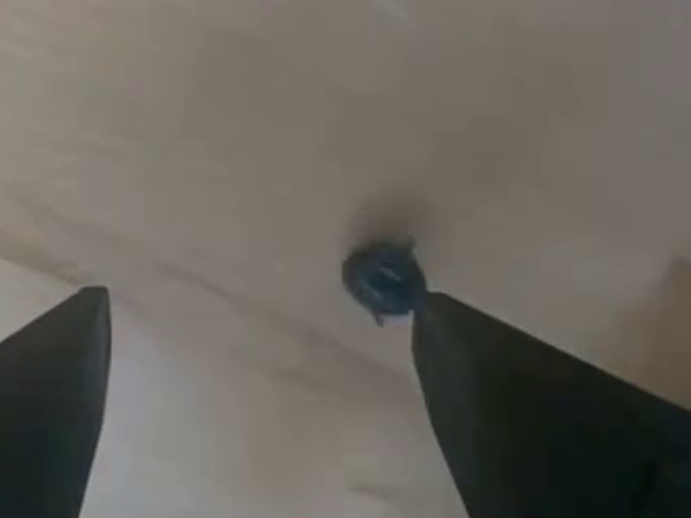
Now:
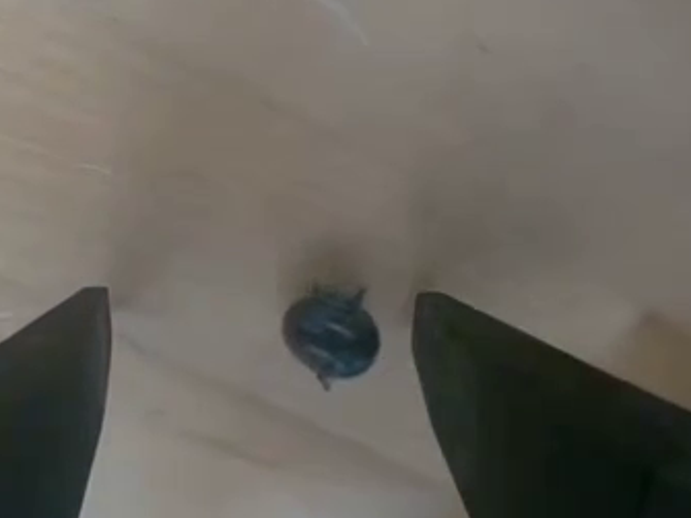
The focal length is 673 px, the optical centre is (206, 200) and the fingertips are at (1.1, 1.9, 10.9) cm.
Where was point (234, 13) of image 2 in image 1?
[293, 10]
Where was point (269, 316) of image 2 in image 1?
[330, 263]
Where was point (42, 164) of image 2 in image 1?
[138, 139]
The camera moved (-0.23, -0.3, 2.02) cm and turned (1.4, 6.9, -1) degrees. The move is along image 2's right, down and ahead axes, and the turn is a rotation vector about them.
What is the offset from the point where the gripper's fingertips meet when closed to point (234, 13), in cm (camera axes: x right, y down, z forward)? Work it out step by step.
Same point in image 1: (293, 10)
Lens distortion: small
Without the rotation = (293, 10) rotated by (-1.4, -6.9, 1) degrees = (214, 30)
Parallax in x = 214 − 234 = -20 px
Pixels from centre = 214 − 206 = 8 px
Depth = (focal length × move right − pixels from centre × move ahead) ÷ parallax = (673 × (-0.23) − 8 × 2.02) ÷ (-20) = (-154.79 − 16.16) ÷ (-20) = -170.95 ÷ (-20) = 8.5 cm
Right of the camera = (x − centre x) × depth ÷ focal length = (234 − 206) × 8.5 ÷ 673 = 0.4 cm
Down from the camera = (y − centre y) × depth ÷ focal length = (13 − 200) × 8.5 ÷ 673 = -2.4 cm
From the fingertips = (right, down, depth) − fingertips = (0.4, -2.4, 8.5) − (1.1, 1.9, 10.9) = (-0.7, -4.3, -2.4) cm
Is that point where the fingertips would close? no
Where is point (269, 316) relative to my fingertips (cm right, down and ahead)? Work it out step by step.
Same point in image 1: (330, 263)
Lens distortion: small
Without the rotation = (330, 263) rotated by (-1.4, -6.9, 1) degrees = (247, 280)
Parallax in y = 280 − 316 = -36 px
Pixels from centre = 280 − 200 = 80 px
Depth = (focal length × move down − pixels from centre × move ahead) ÷ parallax = (673 × (-0.3) − 80 × 2.02) ÷ (-36) = (-201.9 − 161.6) ÷ (-36) = -363.5 ÷ (-36) = 10.1 cm
Right of the camera = (x − centre x) × depth ÷ focal length = (269 − 206) × 10.1 ÷ 673 = 0.9 cm
Down from the camera = (y − centre y) × depth ÷ focal length = (316 − 200) × 10.1 ÷ 673 = 1.7 cm
From the fingertips = (right, down, depth) − fingertips = (0.9, 1.7, 10.1) − (1.1, 1.9, 10.9) = (-0.2, -0.2, -0.8) cm
Is that point where the fingertips would close? yes
